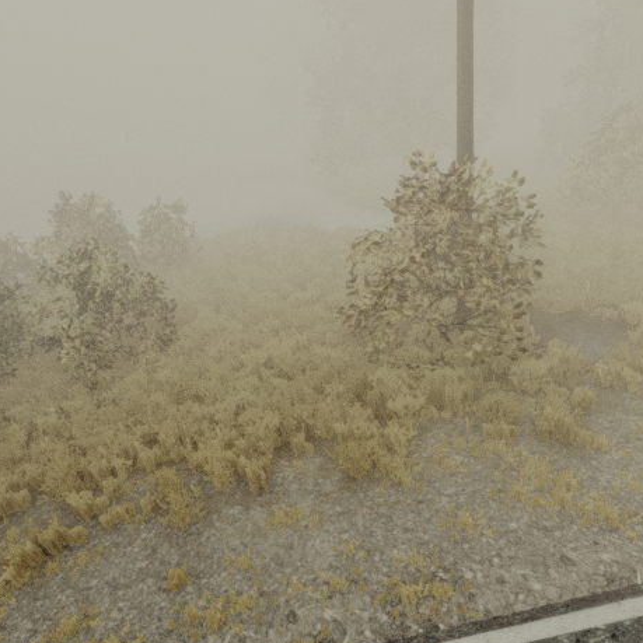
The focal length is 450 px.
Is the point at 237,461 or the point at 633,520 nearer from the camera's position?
the point at 633,520

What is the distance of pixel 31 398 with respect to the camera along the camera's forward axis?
8923 millimetres

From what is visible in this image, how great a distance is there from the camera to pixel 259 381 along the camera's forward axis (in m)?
8.62

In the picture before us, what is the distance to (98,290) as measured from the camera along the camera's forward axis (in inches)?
378

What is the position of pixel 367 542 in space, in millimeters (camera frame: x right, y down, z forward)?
(535, 2619, 5088)

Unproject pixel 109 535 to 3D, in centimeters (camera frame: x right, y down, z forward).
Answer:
(-287, 291, 560)

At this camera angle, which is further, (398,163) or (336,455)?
(398,163)

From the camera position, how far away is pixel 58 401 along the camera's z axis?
960 centimetres

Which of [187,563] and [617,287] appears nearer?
[187,563]

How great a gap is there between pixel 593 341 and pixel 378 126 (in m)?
27.8

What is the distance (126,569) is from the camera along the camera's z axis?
506 cm

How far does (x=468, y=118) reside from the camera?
8.35 metres

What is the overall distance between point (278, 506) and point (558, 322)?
756 cm

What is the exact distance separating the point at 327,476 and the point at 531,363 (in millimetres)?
3966

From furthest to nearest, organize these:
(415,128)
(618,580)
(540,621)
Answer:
(415,128) → (618,580) → (540,621)

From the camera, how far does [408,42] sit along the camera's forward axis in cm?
2998

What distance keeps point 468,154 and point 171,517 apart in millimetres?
7605

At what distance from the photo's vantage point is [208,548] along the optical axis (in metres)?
5.24

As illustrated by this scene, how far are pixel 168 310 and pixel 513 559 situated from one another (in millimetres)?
9475

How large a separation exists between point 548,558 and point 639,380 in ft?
11.8

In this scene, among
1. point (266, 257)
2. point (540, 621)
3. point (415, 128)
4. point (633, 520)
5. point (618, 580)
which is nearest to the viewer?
point (540, 621)

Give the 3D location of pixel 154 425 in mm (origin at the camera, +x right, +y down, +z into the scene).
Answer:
(-2989, 1868, 7640)

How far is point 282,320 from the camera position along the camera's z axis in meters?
11.3
